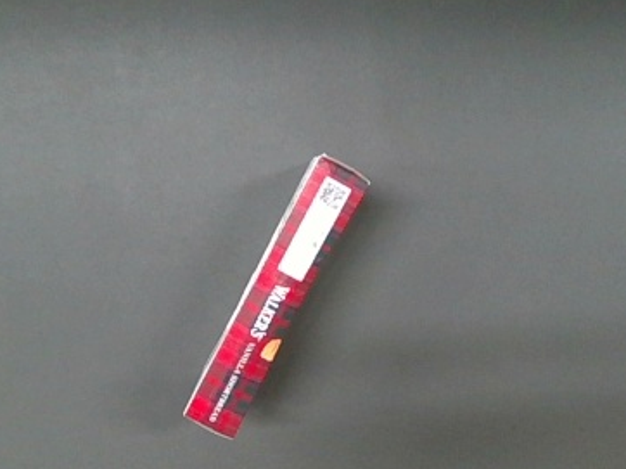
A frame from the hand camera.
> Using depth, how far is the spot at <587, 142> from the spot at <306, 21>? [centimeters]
The estimated distance from the spot at <306, 21> to the spot at <587, 142> is 24.5 cm.
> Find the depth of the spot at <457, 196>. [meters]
The distance between the lens and the spot at <457, 196> is 0.554 m.
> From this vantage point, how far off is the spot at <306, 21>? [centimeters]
From where the picture was taken, the spot at <306, 21> is about 54.2 cm away.
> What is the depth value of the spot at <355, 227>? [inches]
Seen from the camera, the spot at <355, 227> lies at a depth of 21.8 in.
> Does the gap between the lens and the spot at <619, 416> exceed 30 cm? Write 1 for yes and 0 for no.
1
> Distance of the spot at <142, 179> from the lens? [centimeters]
The camera sees the spot at <142, 179> at a depth of 54.5 cm.
